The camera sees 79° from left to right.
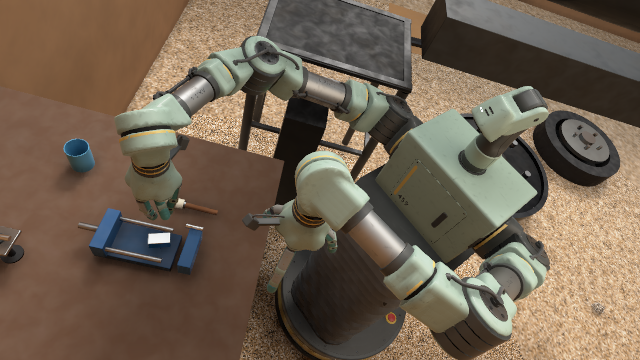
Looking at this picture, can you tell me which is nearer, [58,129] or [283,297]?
[58,129]

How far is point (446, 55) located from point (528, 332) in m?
1.518

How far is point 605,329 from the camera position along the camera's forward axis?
2.167m

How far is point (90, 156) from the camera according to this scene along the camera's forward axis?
39.88 inches

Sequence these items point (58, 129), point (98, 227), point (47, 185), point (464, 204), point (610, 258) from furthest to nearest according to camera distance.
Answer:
point (610, 258) > point (58, 129) > point (47, 185) > point (98, 227) > point (464, 204)

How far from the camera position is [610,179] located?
289.4 centimetres

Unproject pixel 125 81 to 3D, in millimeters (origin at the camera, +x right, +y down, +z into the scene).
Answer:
(-999, -506, 2015)

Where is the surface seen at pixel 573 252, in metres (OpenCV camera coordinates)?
(1.559, 0.446, 2.412)

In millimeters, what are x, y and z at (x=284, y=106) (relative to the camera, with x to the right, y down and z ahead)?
(-221, -457, 2439)

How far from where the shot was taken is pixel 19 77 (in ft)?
3.980

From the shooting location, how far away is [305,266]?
4.598 ft

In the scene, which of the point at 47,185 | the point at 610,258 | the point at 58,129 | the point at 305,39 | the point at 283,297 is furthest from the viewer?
the point at 610,258

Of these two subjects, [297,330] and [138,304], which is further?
[297,330]

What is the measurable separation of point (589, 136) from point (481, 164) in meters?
2.551

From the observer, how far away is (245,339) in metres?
1.662

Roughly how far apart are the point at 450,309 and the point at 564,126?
113.18 inches

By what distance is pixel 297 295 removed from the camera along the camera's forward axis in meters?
1.500

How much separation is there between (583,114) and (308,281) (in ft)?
10.064

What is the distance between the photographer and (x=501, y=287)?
0.571 m

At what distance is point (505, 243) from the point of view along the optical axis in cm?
83.6

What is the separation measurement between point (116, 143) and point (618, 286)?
2781mm

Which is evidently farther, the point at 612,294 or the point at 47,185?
the point at 612,294

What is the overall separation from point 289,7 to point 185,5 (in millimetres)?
1490
